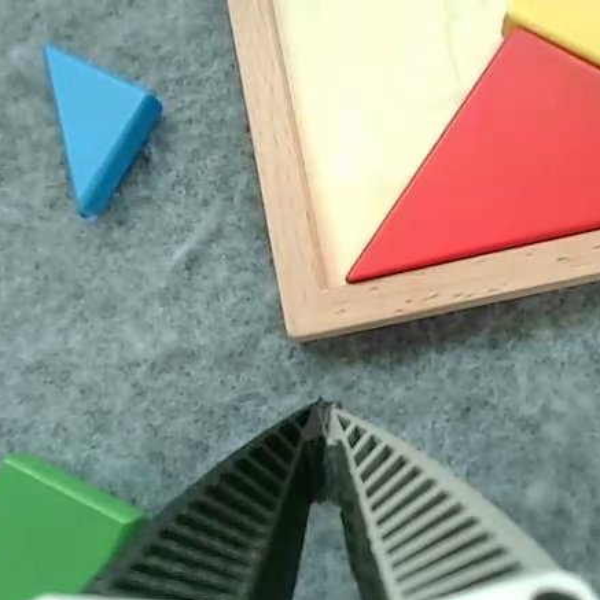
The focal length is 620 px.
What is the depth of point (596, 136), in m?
0.130
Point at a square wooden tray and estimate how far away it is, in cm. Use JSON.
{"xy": [320, 309], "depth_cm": 13.5}
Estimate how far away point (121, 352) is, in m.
0.149
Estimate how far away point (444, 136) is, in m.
0.136
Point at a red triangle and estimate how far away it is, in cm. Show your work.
Position in the image: (555, 150)
Edges: (529, 34), (573, 232)
Size in pixels = √((573 − 529)² + (232 − 34)²) = 203 px
Physical size ≈ 4.5 cm
Depth = focal length × physical size / size in pixels = 620 × 4.5 / 203 = 13.7 cm
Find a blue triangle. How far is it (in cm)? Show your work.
Position in the image: (109, 116)
Edges: (62, 133), (159, 113)
Size in pixels = √((159 − 62)² + (133 − 113)²) = 99 px
Physical size ≈ 2.3 cm
Depth = focal length × physical size / size in pixels = 620 × 2.3 / 99 = 14.4 cm
